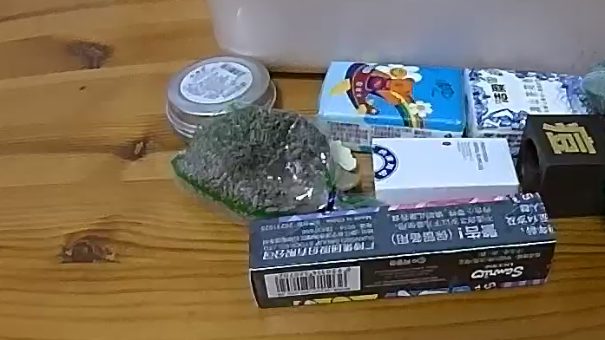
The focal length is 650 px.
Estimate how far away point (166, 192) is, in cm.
27.1
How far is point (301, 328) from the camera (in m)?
0.229
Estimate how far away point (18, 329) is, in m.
0.224
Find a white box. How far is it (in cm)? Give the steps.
Location: (444, 170)
Edge pixels: (375, 173), (515, 170)
Size in pixels = √((515 - 375)² + (173 - 170)²) = 140 px
Actual size ≈ 5.7 cm
Depth = focal length · actual size / size in pixels = 650 · 5.7 / 140 = 26.5 cm
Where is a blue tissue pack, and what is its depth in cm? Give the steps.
Location: (394, 99)
Edge pixels: (318, 104), (464, 104)
Size in pixels = 464 - 318 = 146 px
Actual size ≈ 6.4 cm
Depth = focal length · actual size / size in pixels = 650 · 6.4 / 146 = 28.5 cm
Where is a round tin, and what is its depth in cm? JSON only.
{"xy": [220, 92], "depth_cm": 28.3}
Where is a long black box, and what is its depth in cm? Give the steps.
Location: (403, 257)
Edge pixels: (249, 263), (555, 237)
Size in pixels = √((555 - 249)² + (263 - 237)²) = 307 px
Actual size ≈ 10.9 cm
Depth = focal length · actual size / size in pixels = 650 · 10.9 / 307 = 23.1 cm
